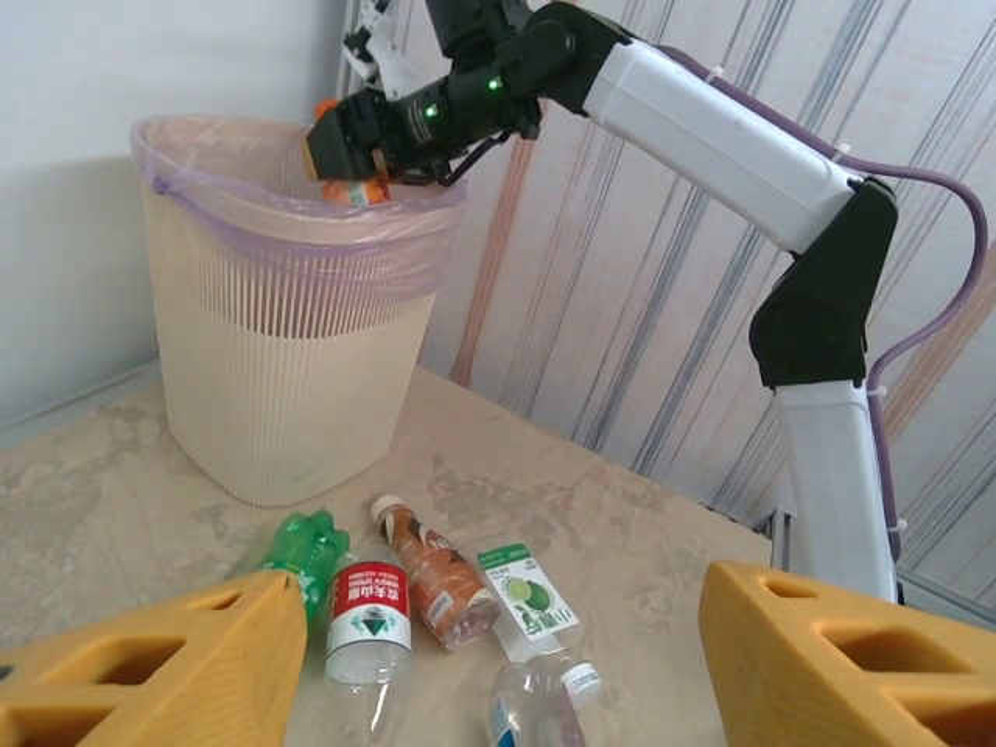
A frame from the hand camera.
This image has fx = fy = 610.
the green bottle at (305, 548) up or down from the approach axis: down
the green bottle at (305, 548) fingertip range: 43.0 cm
